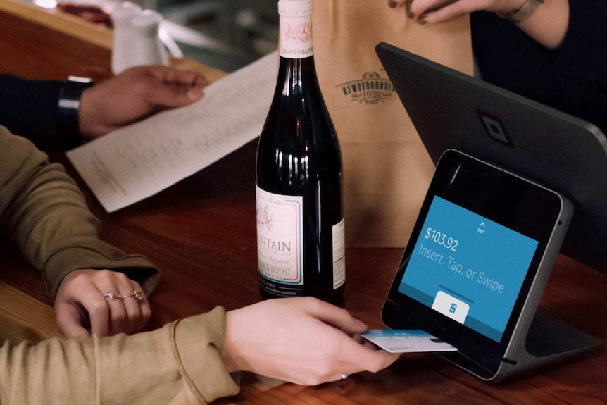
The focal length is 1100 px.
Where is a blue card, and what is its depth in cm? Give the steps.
Pixel: (406, 341)
Endpoints: (362, 335), (456, 349)
Apparent size = √((456 - 362)² + (349 - 335)²) = 95 px
True size ≈ 7.4 cm
Distance from the camera = focal length × true size / apparent size = 1100 × 7.4 / 95 = 85.7 cm
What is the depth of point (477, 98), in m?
0.820
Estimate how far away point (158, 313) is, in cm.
95.4
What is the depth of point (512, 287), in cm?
84.5
